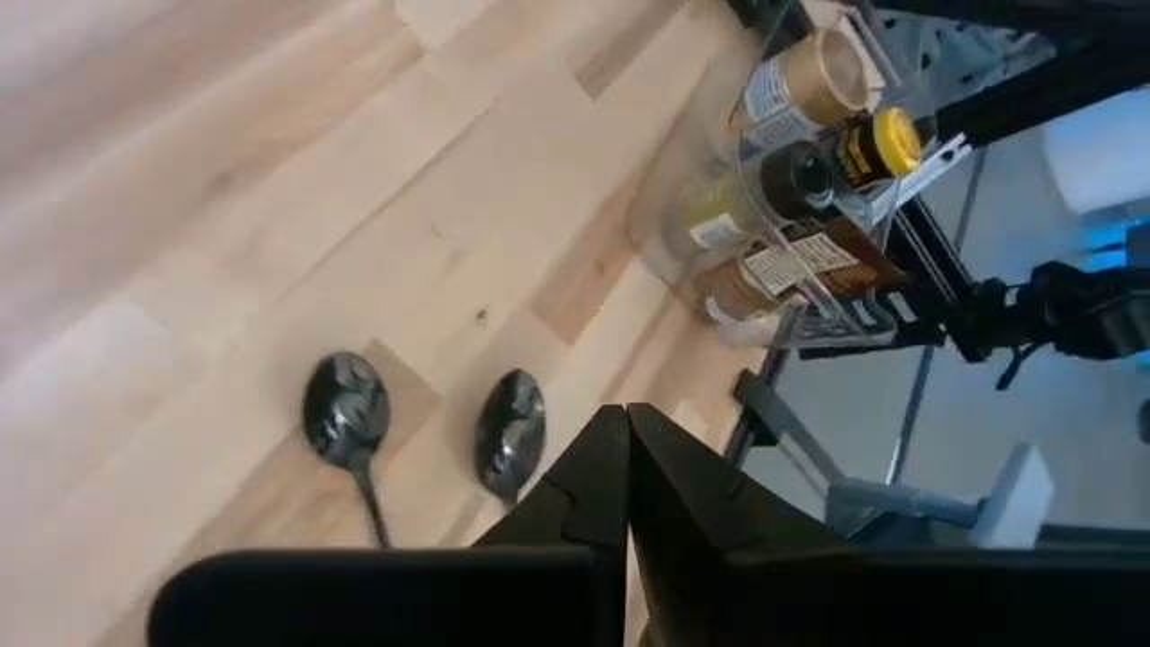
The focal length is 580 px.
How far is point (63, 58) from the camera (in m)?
0.234
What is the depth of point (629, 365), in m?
0.378
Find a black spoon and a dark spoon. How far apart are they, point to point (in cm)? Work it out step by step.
Black spoon: at (345, 396), depth ≈ 25.5 cm
Dark spoon: at (513, 419), depth ≈ 29.8 cm
Gap in the image plane ≈ 7.1 cm
Depth gap = 29.8 - 25.5 = 4.3 cm
Total distance = sqrt(gap in the image plane^2 + depth gap^2) = sqrt(7.1^2 + 4.3^2) = 8.3 cm
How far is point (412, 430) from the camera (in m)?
0.290
